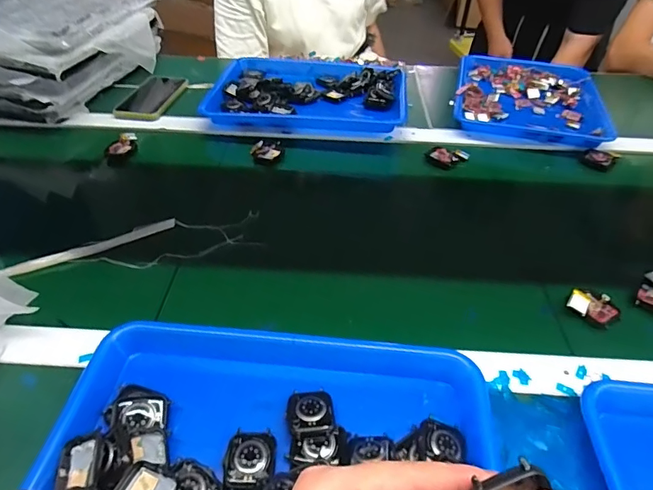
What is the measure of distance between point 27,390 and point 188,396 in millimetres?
143

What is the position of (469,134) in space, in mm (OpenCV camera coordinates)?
(230, -177, 728)

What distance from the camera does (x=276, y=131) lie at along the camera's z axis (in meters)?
0.716

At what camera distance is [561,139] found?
70.3 centimetres

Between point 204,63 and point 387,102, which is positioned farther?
point 204,63

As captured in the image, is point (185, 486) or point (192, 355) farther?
point (192, 355)

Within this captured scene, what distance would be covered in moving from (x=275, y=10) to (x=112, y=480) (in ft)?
3.053

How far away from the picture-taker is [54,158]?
786 mm

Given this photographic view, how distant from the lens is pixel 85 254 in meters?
0.520

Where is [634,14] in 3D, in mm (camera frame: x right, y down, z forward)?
(648, -485, 951)

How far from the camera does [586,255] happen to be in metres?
1.216

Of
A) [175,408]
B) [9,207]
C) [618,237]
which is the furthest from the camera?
[618,237]

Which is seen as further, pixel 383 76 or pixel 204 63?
pixel 204 63

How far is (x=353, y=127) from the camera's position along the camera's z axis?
71.0 centimetres

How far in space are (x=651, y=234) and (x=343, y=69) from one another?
0.988 meters

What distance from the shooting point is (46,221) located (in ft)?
2.825

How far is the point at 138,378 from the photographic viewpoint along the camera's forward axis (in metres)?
0.399

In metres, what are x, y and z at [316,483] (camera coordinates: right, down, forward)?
(-0.004, 0.104, 0.198)

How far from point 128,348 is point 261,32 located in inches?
31.89

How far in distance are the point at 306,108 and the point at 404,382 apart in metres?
0.523

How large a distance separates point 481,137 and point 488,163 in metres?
0.072

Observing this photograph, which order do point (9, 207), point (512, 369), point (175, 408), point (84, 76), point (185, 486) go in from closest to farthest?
1. point (185, 486)
2. point (175, 408)
3. point (512, 369)
4. point (84, 76)
5. point (9, 207)

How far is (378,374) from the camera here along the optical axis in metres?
0.400
